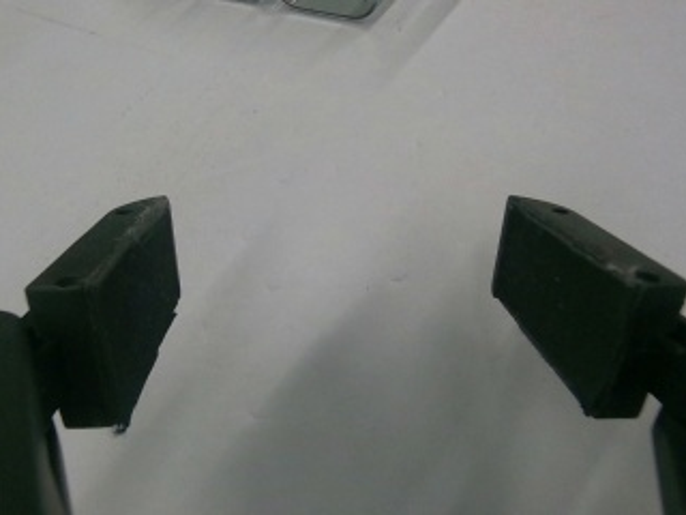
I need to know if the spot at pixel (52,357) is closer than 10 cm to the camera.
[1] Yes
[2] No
1
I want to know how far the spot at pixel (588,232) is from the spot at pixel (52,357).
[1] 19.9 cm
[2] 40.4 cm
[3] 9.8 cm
3
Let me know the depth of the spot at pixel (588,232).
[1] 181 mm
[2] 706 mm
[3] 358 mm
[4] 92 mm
4
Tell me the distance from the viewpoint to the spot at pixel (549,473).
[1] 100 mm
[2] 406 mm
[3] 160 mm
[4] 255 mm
1
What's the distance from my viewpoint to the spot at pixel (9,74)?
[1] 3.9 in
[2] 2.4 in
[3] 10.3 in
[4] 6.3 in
3
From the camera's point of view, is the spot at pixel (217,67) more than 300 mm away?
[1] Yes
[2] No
2
